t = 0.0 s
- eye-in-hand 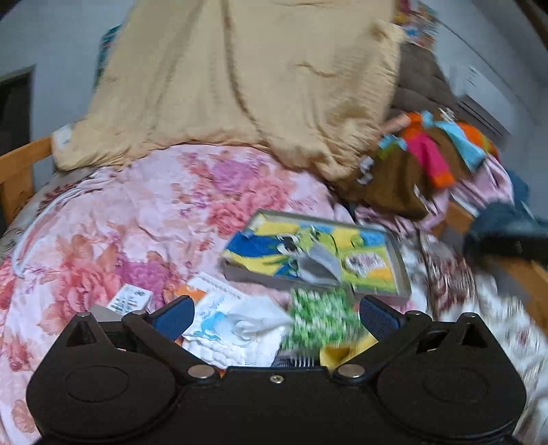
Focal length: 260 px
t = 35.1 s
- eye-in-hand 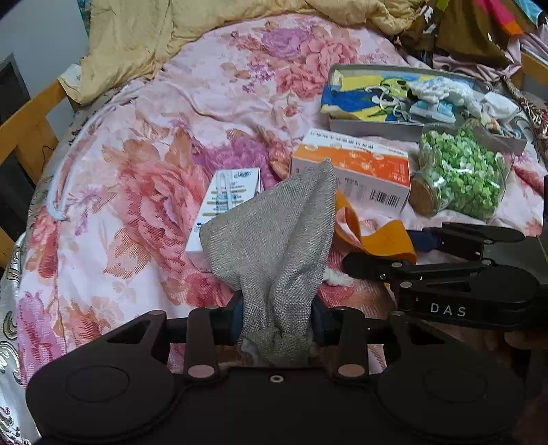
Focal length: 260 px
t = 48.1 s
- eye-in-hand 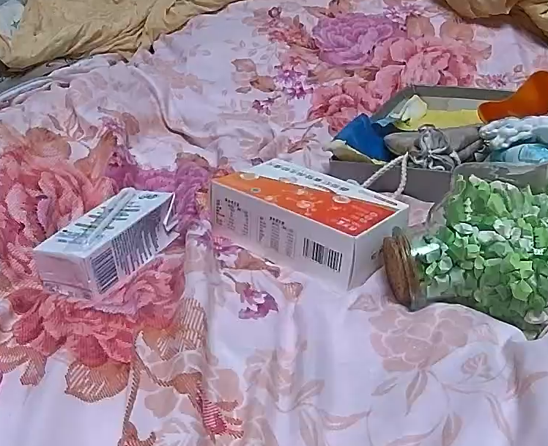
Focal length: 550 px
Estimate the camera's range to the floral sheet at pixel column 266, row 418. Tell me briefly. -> It's 244mm away.
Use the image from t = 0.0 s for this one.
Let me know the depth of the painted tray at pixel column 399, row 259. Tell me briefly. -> 524mm, roughly.
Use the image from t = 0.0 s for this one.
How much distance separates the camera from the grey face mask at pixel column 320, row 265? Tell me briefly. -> Its depth is about 458mm.
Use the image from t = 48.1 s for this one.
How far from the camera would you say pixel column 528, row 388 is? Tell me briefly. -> Close to 247mm.
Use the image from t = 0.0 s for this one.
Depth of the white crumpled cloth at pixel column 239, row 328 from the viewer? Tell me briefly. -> Somewhere near 276mm.
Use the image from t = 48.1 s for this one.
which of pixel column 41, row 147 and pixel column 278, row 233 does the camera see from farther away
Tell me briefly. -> It's pixel column 41, row 147.
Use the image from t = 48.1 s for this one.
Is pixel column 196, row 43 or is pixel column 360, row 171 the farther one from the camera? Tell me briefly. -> Pixel column 196, row 43 is the more distant one.
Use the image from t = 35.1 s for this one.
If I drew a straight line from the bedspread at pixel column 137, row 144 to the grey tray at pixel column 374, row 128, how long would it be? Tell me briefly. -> That's roughly 322mm.
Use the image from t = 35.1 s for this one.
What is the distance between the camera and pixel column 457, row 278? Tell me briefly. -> The depth is 113mm.
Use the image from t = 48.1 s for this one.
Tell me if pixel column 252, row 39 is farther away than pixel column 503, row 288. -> yes
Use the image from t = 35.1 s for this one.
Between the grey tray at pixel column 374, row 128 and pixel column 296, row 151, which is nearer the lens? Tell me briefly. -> It's pixel column 296, row 151.
